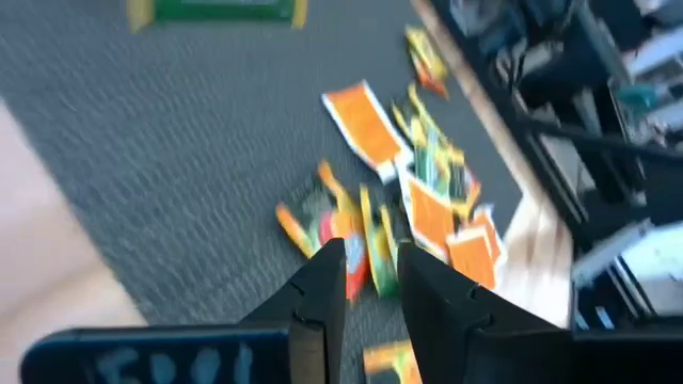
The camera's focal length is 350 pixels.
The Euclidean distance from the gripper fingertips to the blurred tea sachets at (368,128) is 20 cm.
